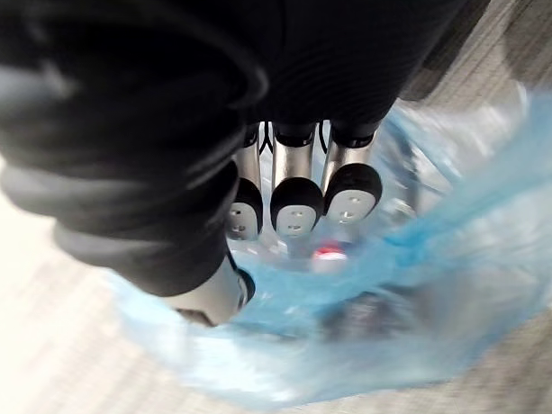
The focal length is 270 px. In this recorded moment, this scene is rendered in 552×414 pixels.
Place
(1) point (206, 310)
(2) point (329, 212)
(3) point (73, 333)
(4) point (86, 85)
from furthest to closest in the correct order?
(3) point (73, 333) > (2) point (329, 212) > (1) point (206, 310) > (4) point (86, 85)

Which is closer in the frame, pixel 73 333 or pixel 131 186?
pixel 131 186

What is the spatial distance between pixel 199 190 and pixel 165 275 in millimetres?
26

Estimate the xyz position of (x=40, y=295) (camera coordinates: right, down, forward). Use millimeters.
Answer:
(-609, 229, 684)

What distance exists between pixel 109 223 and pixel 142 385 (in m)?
0.547

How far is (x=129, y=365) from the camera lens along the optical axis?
496mm

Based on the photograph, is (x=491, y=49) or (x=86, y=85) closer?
(x=86, y=85)

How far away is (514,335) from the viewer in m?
0.270

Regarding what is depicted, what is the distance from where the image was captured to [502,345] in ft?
0.890

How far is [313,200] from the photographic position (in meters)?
0.112

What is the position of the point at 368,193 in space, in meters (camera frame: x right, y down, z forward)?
(0.036, -0.005, 0.107)

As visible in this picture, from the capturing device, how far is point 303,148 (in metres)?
0.109

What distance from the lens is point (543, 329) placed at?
26.2 centimetres

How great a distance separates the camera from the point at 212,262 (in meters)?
0.076

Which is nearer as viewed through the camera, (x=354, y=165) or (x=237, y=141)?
(x=237, y=141)

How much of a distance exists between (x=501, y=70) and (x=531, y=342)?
39.5cm

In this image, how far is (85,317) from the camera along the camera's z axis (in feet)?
1.951

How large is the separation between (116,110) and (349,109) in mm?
58

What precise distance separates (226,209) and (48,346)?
801mm

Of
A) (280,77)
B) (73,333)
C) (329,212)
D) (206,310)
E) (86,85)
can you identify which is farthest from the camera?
(73,333)

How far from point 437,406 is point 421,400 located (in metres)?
0.014

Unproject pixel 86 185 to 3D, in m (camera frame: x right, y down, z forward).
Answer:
(-0.033, -0.004, 0.047)

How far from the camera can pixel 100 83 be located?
0.125 ft
